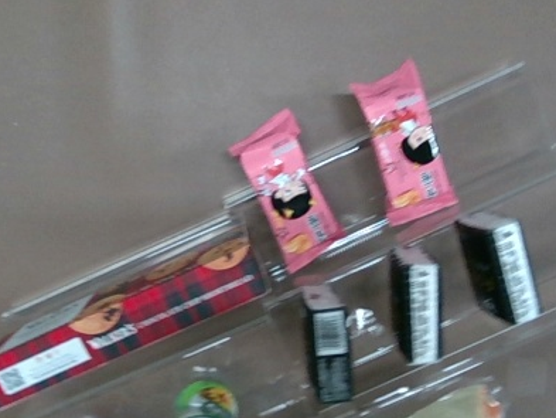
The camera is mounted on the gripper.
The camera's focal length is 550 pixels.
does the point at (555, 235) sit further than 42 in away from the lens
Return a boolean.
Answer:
false
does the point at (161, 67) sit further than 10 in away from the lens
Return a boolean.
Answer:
true
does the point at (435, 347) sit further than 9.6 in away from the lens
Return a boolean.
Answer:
true
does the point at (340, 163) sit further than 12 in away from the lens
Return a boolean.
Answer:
true
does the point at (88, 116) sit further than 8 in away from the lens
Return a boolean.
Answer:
true
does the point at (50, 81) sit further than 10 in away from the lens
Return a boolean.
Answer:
true
